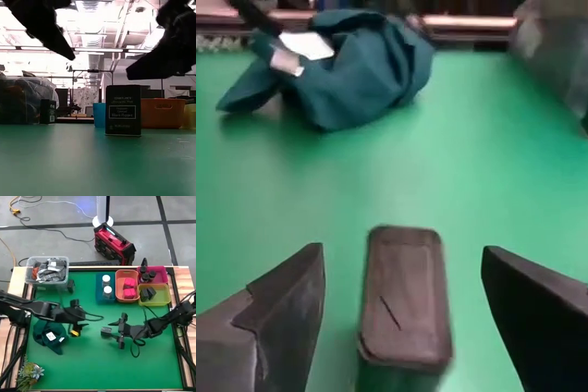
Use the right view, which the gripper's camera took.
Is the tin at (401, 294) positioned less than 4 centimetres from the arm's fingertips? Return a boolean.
true

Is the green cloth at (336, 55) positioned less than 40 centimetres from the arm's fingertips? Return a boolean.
true

